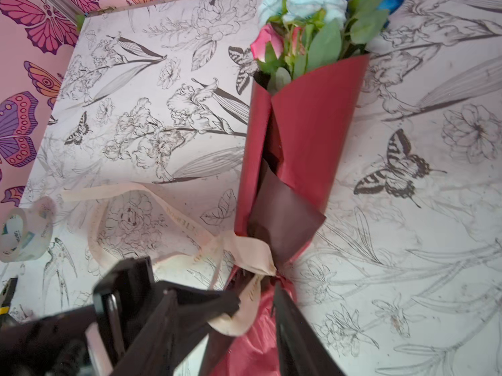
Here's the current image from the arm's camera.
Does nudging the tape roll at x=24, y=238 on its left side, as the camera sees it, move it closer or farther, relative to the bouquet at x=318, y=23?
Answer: Closer
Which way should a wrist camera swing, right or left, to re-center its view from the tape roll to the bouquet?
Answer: Right
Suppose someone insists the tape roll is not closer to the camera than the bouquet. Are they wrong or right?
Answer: Right
